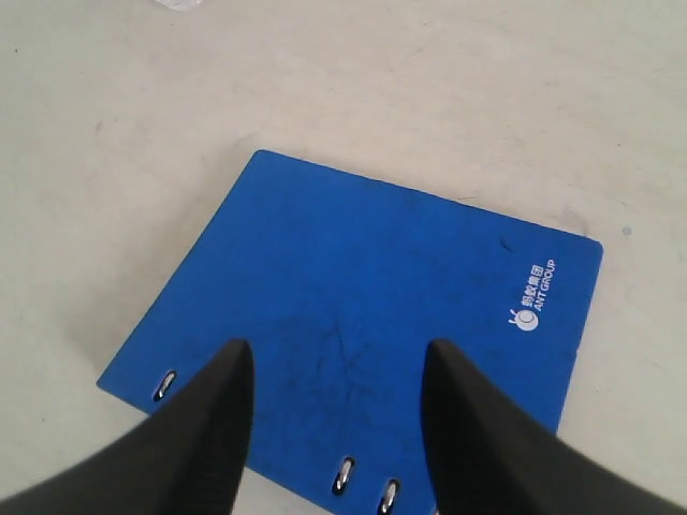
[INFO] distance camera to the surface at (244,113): 34.6 cm
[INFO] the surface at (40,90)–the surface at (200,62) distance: 12.4 cm
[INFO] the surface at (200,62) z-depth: 37.9 cm
